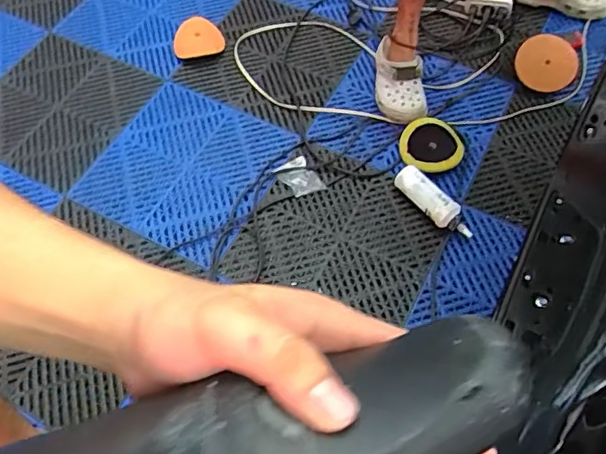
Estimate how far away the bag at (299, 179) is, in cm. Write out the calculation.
Opposite edges: (272, 170), (326, 188)
Physical size ≈ 12.8 cm
Size in pixels = √((326 − 272)² + (188 − 170)²) = 57 px
Focal length ≈ 540 px
Depth = focal length × physical size ÷ size in pixels = 540 × 12.8 ÷ 57 = 121.3 cm
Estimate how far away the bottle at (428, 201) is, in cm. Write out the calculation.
Opposite edges: (400, 170), (471, 237)
Physical size ≈ 21.0 cm
Size in pixels = √((471 − 400)² + (237 − 170)²) = 98 px
Depth = focal length × physical size ÷ size in pixels = 540 × 21.0 ÷ 98 = 115.7 cm
